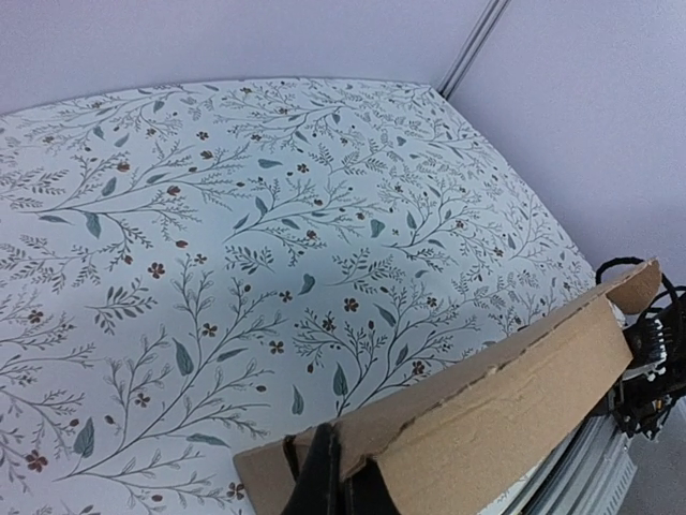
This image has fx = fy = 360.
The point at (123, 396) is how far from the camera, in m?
Roughly 0.24 metres.
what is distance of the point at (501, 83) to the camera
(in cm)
I'd estimate 74 centimetres.
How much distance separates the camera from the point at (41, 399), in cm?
The camera is 21 centimetres from the point at (41, 399).
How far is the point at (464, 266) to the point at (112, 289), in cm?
Roughly 42 centimetres in a straight line.
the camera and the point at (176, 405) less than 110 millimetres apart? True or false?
false
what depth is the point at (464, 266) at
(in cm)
Approximately 47 centimetres.
